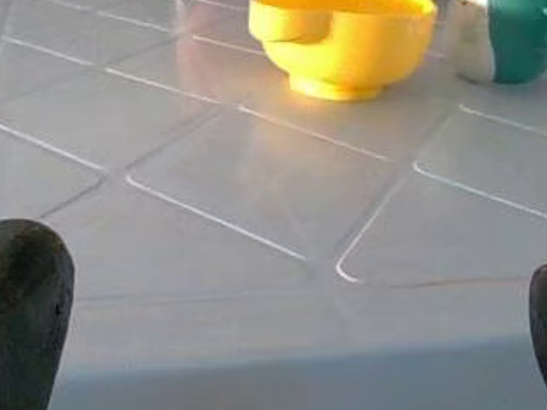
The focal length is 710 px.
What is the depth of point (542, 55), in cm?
45.3
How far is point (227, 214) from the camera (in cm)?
29.1
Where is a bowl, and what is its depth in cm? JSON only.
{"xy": [344, 37], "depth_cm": 38.5}
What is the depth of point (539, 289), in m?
0.102
